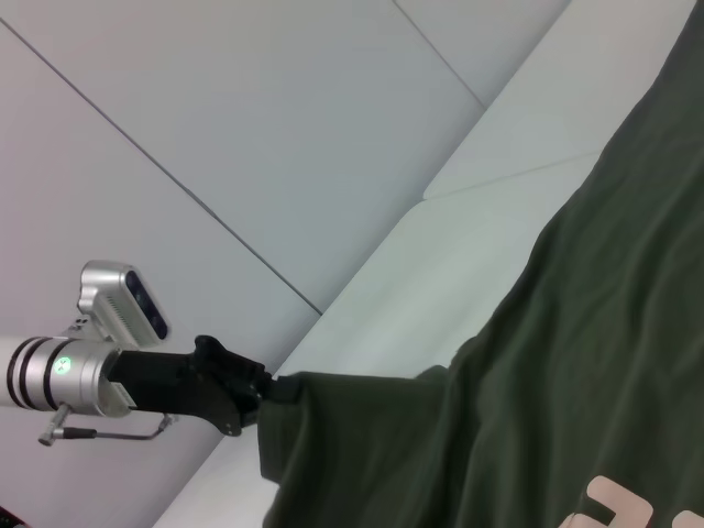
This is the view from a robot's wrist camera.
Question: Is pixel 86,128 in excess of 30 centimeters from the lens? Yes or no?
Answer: Yes

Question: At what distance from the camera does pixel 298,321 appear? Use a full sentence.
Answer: Measured from the camera, pixel 298,321 is 87.4 centimeters away.

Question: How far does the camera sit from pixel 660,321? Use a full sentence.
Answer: The estimated depth of pixel 660,321 from the camera is 37.0 centimeters.

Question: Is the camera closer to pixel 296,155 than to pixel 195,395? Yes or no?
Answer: No

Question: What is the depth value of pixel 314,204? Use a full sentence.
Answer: The camera is separated from pixel 314,204 by 88.2 centimeters.

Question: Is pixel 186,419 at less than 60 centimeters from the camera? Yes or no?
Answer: No

